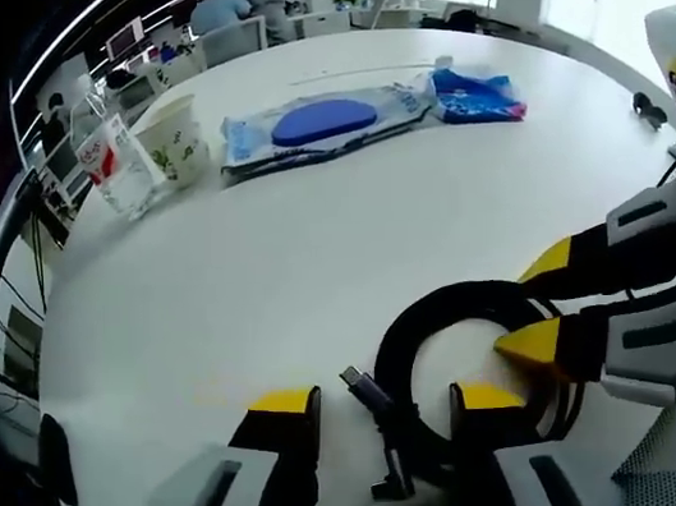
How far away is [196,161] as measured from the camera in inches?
9.26

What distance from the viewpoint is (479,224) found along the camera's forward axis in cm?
16.8

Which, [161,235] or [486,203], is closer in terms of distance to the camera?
[486,203]

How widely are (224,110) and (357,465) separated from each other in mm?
471

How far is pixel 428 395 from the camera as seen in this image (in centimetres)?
11.3

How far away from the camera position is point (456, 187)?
0.626ft

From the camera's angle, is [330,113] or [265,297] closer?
[265,297]

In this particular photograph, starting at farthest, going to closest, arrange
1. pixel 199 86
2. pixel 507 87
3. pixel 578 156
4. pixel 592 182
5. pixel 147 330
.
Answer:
pixel 199 86 → pixel 507 87 → pixel 578 156 → pixel 592 182 → pixel 147 330

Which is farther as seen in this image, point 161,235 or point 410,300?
point 161,235

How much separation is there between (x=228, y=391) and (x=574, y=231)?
265 millimetres

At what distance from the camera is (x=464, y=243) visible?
16.0 cm

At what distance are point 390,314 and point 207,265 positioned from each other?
133 mm

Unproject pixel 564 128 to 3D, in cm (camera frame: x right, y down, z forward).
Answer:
(30.2, -18.5, 24.8)

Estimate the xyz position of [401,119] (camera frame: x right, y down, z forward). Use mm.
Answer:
(59, -133, 240)

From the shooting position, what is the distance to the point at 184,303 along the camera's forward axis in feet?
0.543

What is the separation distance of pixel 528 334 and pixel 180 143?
29.6 centimetres

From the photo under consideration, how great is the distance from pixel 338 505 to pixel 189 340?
128 millimetres

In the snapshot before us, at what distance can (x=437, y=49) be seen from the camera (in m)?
0.497

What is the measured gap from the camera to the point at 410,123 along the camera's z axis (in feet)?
0.787

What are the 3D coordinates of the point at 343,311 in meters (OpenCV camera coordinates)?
(0.003, 0.032, 0.146)

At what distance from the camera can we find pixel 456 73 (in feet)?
0.834

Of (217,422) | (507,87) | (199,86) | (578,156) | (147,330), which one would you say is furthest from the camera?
(199,86)

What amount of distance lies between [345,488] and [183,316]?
0.472 feet
